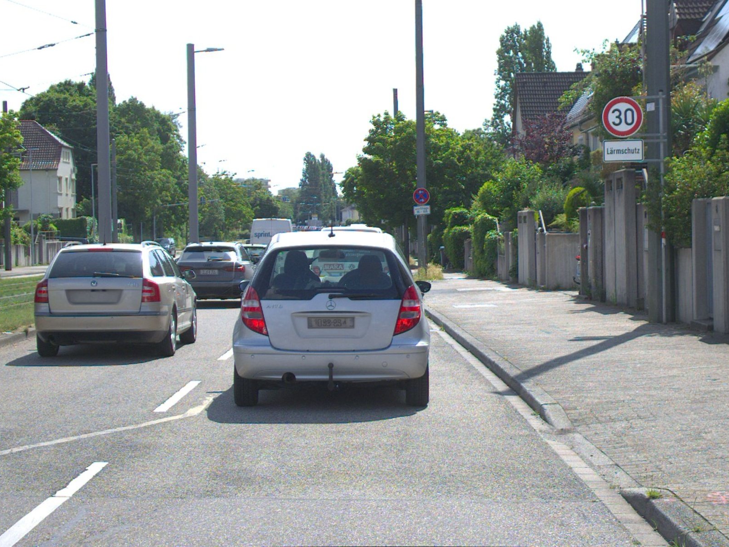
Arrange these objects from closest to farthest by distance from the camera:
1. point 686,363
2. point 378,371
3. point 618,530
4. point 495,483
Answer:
point 618,530
point 495,483
point 378,371
point 686,363

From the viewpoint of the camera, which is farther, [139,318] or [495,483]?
[139,318]

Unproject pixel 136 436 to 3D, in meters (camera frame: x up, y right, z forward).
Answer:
(-1.23, -1.74, 11.92)

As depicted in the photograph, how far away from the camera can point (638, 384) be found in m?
14.9

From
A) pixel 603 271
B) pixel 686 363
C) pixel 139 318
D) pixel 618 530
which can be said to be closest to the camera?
pixel 618 530

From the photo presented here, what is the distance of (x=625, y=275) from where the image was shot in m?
29.8

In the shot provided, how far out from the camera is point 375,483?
32.0ft

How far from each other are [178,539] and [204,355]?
12.3m

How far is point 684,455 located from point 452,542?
3410 millimetres

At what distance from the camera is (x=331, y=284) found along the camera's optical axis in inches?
555

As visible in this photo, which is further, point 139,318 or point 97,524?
point 139,318

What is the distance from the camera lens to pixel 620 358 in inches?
692

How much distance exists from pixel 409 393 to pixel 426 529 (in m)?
5.37

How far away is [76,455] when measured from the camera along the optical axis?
35.8ft

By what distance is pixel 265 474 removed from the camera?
33.3 feet

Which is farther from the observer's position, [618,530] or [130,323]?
[130,323]

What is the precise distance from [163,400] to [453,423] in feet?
10.2

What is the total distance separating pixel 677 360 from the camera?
17098 mm

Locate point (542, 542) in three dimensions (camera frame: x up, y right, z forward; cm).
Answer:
(-135, 90, 788)

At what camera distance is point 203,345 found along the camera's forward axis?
860 inches

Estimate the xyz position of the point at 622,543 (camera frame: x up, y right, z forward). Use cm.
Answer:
(-135, 130, 786)

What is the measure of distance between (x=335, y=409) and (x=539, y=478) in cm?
396

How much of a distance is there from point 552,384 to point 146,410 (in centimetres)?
402
